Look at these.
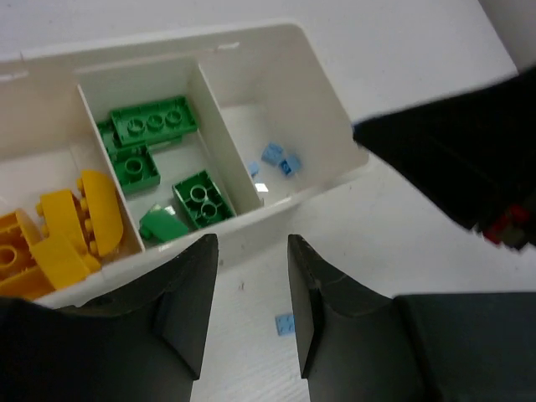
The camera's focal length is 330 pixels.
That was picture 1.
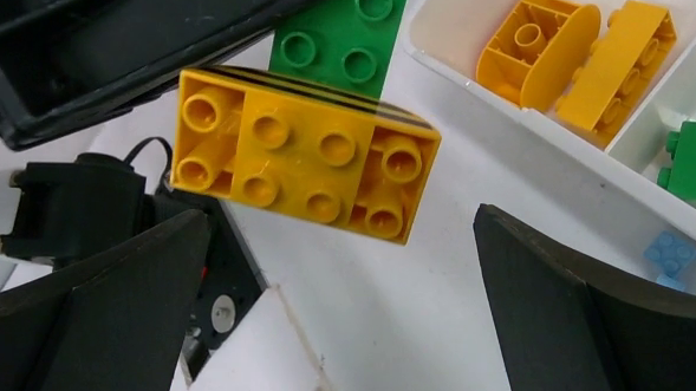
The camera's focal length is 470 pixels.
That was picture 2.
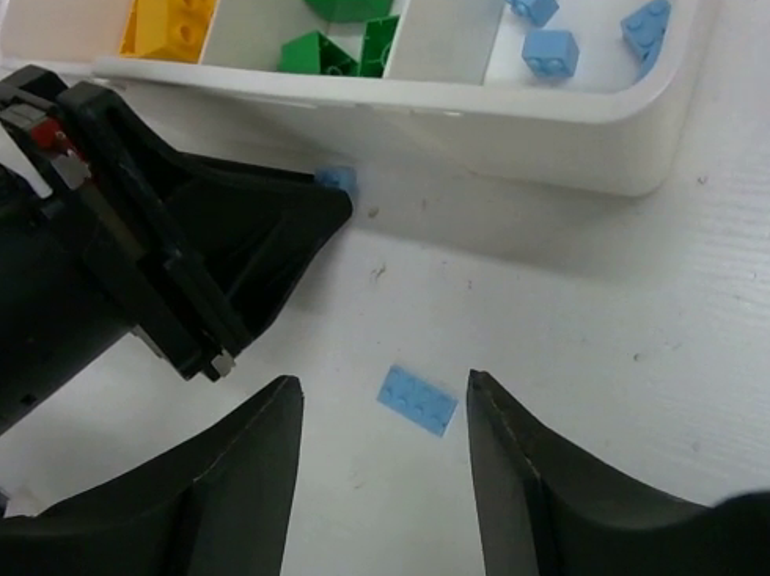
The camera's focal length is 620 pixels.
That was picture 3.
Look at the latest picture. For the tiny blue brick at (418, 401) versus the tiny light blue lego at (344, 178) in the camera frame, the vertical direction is down.
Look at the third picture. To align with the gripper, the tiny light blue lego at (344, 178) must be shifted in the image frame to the right.
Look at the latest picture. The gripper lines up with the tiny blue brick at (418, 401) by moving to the right.
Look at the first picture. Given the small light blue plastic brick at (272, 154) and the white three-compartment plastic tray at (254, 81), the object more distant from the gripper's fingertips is the white three-compartment plastic tray.
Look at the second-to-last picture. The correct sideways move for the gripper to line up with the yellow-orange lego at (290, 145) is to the left.
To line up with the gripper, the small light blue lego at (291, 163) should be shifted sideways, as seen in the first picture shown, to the left.
